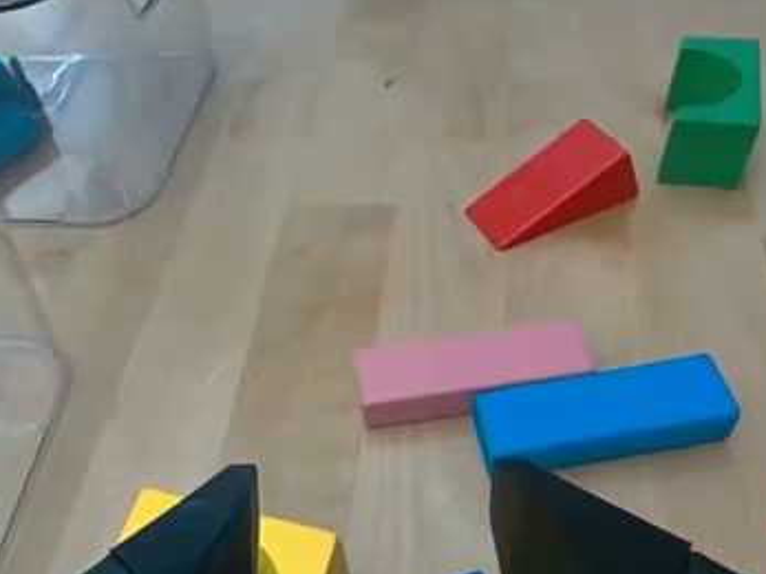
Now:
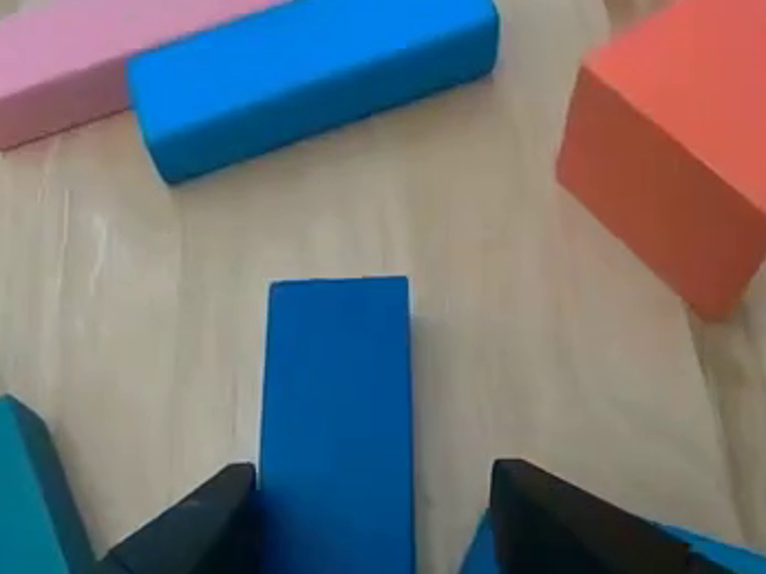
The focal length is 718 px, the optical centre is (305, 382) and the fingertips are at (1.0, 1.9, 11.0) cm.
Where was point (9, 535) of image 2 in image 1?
out of view
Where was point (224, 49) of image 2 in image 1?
[543, 400]
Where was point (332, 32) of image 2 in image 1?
[621, 402]
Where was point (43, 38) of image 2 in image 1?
[415, 366]
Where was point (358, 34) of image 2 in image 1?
[640, 407]
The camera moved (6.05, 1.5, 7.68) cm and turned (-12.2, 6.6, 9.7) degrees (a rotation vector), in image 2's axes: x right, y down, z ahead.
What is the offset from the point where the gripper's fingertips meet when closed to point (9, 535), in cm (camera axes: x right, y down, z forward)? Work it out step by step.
In image 1: out of view, so can't triangulate
Depth by eye ~ 11.0 cm
Right of the camera = (x - centre x) * depth / focal length = (9 - 305) * 11.0 / 718 = -4.5 cm
Down from the camera = (y - centre y) * depth / focal length = (535 - 382) * 11.0 / 718 = 2.3 cm
From the fingertips = (right, down, depth) - fingertips = (-4.5, 2.3, 11.0) - (1.0, 1.9, 11.0) = (-5.5, 0.4, 0.0) cm
Would the fingertips close on that exact spot? no
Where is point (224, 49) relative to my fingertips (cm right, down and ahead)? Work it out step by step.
In image 1: (543, 400)
Lens distortion: small
Without the rotation = (543, 400) rotated by (12.2, -6.6, -9.7) degrees = (445, 214)
Shift in x = 445 - 224 = 221 px
Pixels from centre = 445 - 305 = 140 px
Depth = (focal length * move right - pixels from centre * move ahead) / shift = (718 * 6.05 - 140 * 7.68) / 221 = (4343.9 - 1075.2) / 221 = 3268.7 / 221 = 14.8 cm
Right of the camera = (x - centre x) * depth / focal length = (224 - 305) * 14.8 / 718 = -1.7 cm
Down from the camera = (y - centre y) * depth / focal length = (49 - 382) * 14.8 / 718 = -6.9 cm
From the fingertips = (right, down, depth) - fingertips = (-1.7, -6.9, 14.8) - (1.0, 1.9, 11.0) = (-2.7, -8.8, 3.8) cm
Would the fingertips close on that exact spot? no
